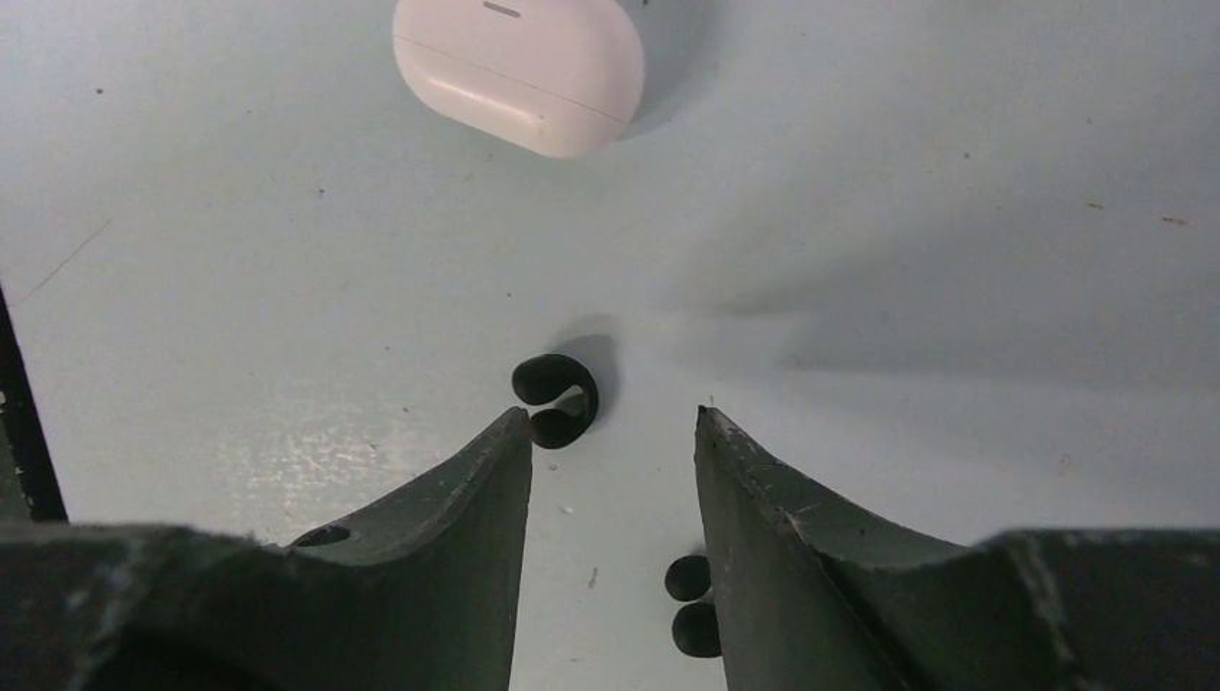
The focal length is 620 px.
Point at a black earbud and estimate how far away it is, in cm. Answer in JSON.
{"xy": [553, 373], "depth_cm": 17.3}
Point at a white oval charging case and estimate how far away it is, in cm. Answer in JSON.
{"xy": [518, 65], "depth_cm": 14.3}
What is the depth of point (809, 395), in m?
0.158
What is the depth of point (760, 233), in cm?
15.5
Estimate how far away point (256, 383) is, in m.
0.218
